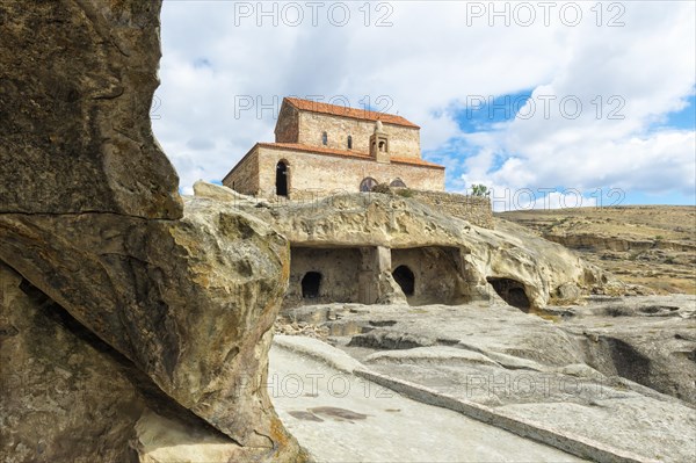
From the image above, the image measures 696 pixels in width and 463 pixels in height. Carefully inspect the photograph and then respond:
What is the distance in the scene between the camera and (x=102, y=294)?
255 centimetres

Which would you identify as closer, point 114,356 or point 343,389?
point 114,356

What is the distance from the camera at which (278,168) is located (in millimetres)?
31906

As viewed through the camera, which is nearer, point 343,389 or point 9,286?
point 9,286

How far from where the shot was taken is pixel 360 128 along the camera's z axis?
3569 centimetres

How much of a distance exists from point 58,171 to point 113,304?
0.76 metres

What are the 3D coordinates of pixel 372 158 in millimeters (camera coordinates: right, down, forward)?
(1697, -4973, 32562)

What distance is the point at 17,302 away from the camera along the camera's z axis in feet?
8.58

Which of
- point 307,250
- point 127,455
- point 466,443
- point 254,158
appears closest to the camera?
point 127,455

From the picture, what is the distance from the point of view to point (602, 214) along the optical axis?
64500 mm

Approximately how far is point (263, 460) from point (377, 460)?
1.03m

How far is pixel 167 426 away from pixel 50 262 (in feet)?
3.88

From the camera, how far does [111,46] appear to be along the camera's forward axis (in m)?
1.99

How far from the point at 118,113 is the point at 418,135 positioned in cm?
3699

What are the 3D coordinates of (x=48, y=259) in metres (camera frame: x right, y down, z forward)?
(-1.54, 0.14, 2.46)

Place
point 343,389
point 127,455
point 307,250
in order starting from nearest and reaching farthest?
point 127,455 < point 343,389 < point 307,250

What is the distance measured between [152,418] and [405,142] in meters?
35.8

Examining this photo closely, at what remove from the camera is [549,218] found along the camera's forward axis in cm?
5819

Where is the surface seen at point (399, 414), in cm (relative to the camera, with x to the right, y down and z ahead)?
(55, 195, 510)

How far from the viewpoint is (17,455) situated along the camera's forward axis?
101 inches

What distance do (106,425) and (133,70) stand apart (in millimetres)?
2097

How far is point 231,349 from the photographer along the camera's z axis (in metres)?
2.71
